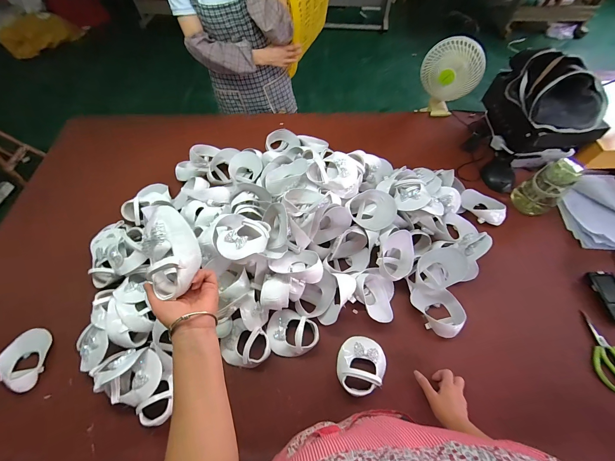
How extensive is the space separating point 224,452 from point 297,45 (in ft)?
3.931

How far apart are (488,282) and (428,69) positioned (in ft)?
2.579

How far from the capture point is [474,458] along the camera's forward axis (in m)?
0.239

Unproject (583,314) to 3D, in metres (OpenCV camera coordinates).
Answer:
(0.769, 0.235, 0.743)

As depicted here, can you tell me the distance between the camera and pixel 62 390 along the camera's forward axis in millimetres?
691

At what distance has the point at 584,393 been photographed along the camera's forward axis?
65.0 centimetres

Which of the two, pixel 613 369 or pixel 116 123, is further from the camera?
pixel 116 123

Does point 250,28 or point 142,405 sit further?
point 250,28

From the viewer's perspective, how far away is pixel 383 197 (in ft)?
2.537

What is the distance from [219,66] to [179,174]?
431 mm

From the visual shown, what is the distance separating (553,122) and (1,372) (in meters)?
1.709

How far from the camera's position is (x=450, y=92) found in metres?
0.996

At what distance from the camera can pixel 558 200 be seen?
89.5cm

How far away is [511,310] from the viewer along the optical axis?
29.89 inches

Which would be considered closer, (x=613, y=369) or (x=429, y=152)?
(x=613, y=369)

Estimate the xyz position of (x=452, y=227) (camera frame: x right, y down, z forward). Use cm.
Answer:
(47.7, -0.9, 87.8)

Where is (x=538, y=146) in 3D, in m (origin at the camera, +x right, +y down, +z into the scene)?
(0.721, -0.263, 0.833)

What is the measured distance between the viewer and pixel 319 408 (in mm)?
666

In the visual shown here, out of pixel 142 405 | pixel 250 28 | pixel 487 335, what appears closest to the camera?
pixel 142 405

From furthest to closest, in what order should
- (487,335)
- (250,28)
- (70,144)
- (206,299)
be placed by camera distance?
(70,144) → (250,28) → (487,335) → (206,299)

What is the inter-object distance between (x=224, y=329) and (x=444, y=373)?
0.570 meters

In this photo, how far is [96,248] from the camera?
793mm

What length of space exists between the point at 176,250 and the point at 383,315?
0.543 meters
